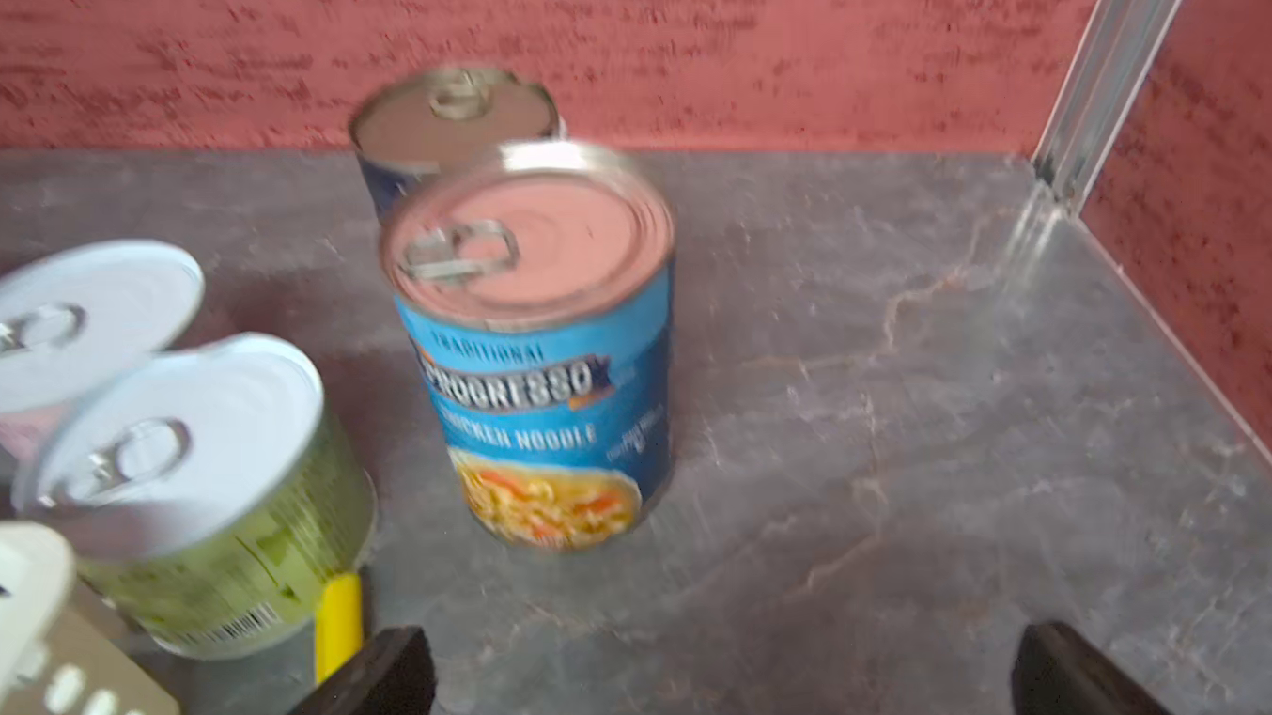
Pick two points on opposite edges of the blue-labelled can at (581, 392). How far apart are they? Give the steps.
Physical size ≈ 13.2 cm
Edges: (495, 149), (630, 528)
Apparent size = √((630 - 495)² + (528 - 149)²) = 402 px
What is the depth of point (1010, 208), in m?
0.408
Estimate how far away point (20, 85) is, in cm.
40.9
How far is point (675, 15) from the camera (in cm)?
41.3
